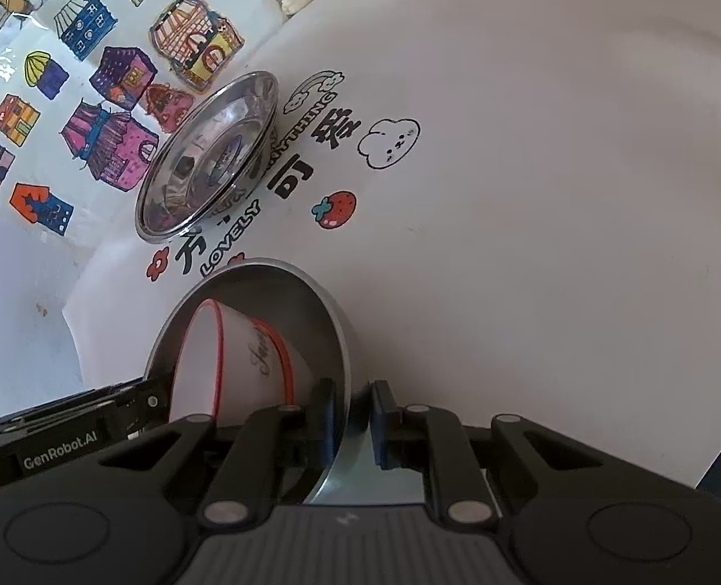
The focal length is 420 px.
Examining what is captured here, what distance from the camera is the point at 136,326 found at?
31.3 cm

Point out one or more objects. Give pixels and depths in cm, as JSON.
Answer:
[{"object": "white bowls", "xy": [243, 356], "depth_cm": 12.9}]

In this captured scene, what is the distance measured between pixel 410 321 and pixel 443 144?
10.5cm

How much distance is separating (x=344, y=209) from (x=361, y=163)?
3.3cm

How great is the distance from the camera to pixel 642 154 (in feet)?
0.52

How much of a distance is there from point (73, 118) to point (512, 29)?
0.41m

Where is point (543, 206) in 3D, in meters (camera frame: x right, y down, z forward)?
(0.086, -0.040, 0.178)

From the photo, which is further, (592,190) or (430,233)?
(430,233)

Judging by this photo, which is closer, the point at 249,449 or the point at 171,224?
the point at 249,449

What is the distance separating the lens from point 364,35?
310 millimetres

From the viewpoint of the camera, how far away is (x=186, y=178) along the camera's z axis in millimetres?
335

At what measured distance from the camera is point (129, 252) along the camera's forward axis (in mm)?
369

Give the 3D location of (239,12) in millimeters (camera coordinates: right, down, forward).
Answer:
(-130, -308, 364)

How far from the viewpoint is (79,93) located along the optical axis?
31.2 cm

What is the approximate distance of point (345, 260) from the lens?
0.23 m

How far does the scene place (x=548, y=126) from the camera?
19.1 cm

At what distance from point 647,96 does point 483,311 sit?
0.495ft
